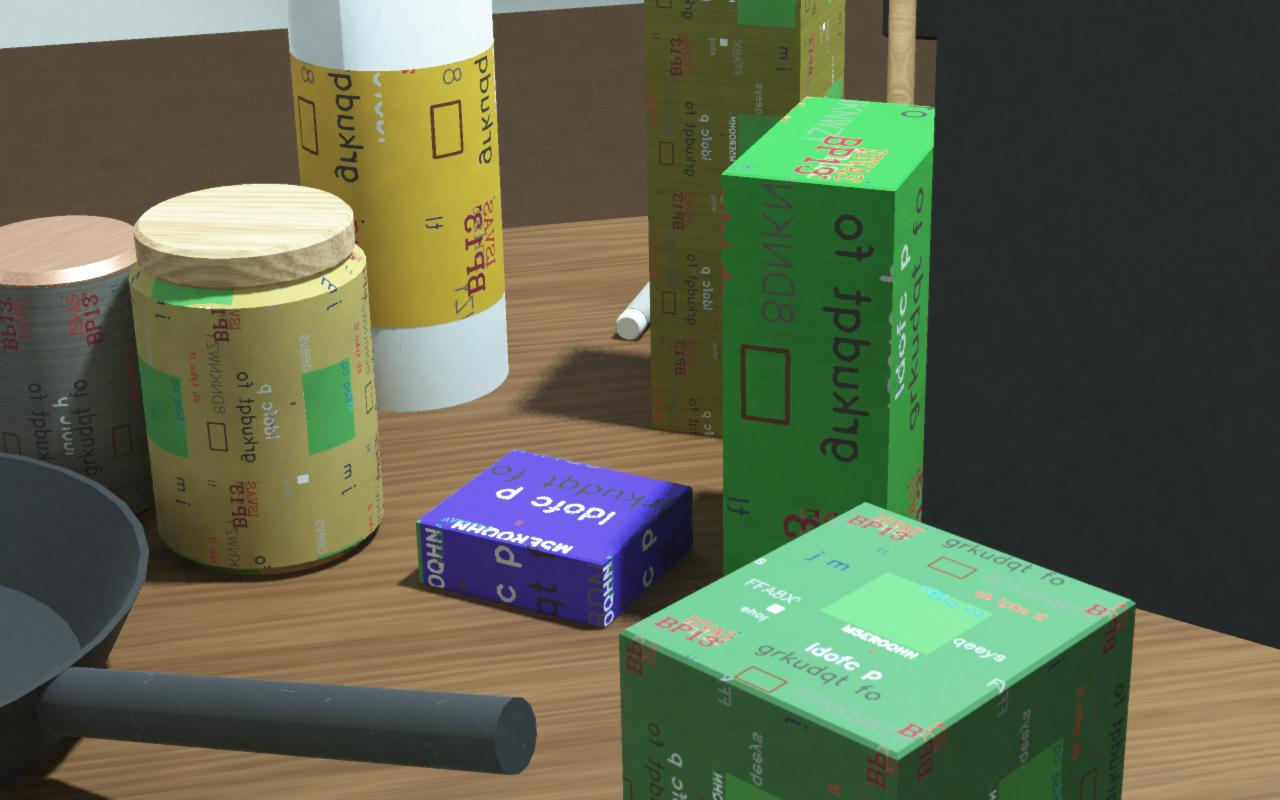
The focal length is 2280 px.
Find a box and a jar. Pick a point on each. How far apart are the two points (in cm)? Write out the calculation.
Box: at (824, 320), depth ≈ 78.1 cm
Jar: at (257, 377), depth ≈ 83.3 cm
Difference across the image ≈ 20.4 cm
Depth difference = 83.3 - 78.1 = 5.2 cm
Straight-line distance = sqrt(difference across the image^2 + depth difference^2) = sqrt(20.4^2 + 5.2^2) = 21.1 cm
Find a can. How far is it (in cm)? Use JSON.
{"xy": [73, 352], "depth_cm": 87.7}
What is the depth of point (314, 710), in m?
0.663
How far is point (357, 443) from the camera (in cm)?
86.9
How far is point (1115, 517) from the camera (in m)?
0.644
